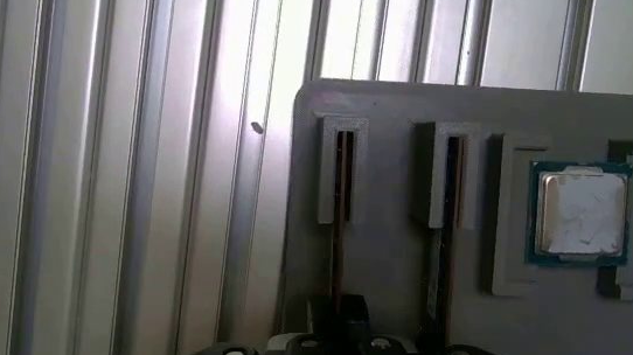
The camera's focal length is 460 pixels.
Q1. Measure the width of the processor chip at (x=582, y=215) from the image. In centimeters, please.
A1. 3.4 cm

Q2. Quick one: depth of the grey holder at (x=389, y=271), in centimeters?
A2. 17.1 cm

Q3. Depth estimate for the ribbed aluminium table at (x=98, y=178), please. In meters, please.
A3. 0.173 m

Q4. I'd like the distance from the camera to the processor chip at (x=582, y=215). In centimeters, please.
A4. 16.0 cm

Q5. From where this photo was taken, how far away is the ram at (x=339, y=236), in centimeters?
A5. 16.6 cm

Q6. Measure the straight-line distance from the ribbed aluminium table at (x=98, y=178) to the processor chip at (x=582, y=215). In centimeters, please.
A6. 17.5 cm

